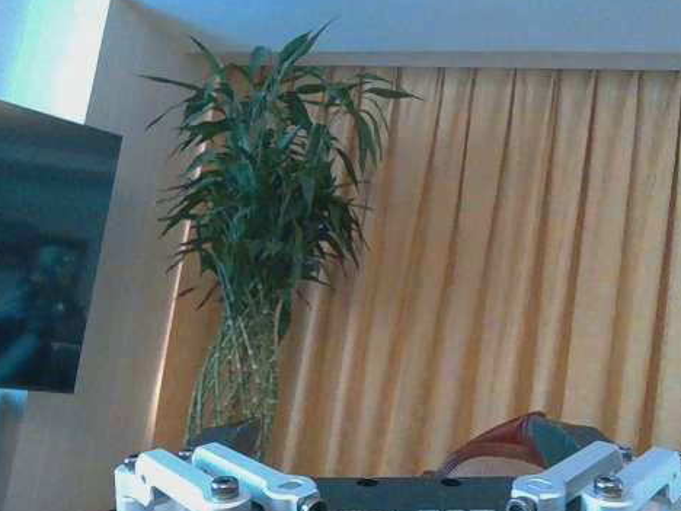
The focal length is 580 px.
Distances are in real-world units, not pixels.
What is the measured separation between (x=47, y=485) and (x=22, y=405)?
37.1cm

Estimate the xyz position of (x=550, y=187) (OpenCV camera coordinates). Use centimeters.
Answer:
(91.1, -29.5, 246.0)

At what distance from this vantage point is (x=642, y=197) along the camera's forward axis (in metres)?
2.324

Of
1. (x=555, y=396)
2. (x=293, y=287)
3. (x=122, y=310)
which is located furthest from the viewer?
(x=122, y=310)

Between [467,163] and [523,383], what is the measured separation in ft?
3.284

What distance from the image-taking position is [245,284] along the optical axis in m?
2.026

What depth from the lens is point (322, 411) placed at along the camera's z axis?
101.72 inches

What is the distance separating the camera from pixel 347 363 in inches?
101.40

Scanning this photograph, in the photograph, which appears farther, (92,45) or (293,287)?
(92,45)

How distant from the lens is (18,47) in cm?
250.5

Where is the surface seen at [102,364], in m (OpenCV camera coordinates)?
(-1.035, 0.478, 2.517)

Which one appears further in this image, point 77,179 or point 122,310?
point 122,310

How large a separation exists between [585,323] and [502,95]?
42.70 inches

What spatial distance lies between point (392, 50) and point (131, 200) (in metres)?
1.337

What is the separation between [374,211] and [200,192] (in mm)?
925

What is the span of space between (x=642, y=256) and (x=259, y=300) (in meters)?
1.537

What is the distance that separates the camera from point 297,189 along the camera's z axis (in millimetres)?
2034

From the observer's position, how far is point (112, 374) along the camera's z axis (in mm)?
2576

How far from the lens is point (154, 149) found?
272.7 centimetres

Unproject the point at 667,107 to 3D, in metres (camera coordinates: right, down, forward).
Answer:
(1.367, -0.621, 2.366)

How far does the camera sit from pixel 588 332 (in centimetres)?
227.7

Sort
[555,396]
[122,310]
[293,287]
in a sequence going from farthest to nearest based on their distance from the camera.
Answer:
[122,310] > [555,396] > [293,287]
